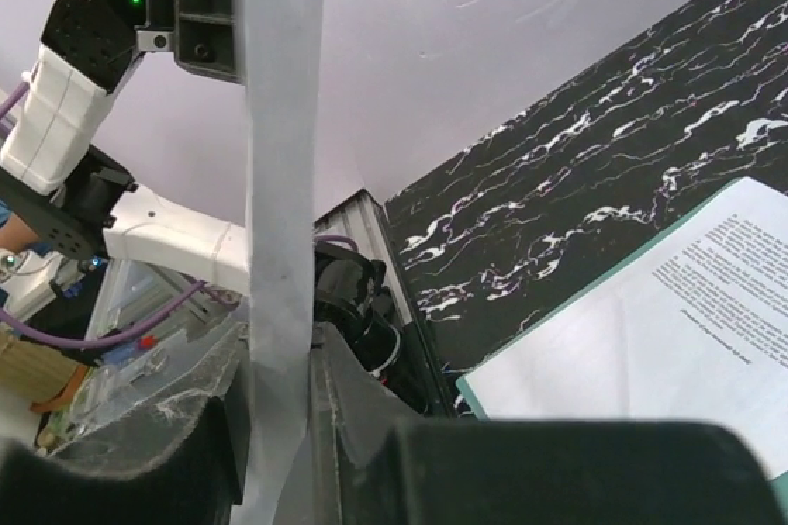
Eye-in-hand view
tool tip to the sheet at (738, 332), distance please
The straight-line distance between the gripper tips and the sheet at (738, 332) is 43.5 centimeters.
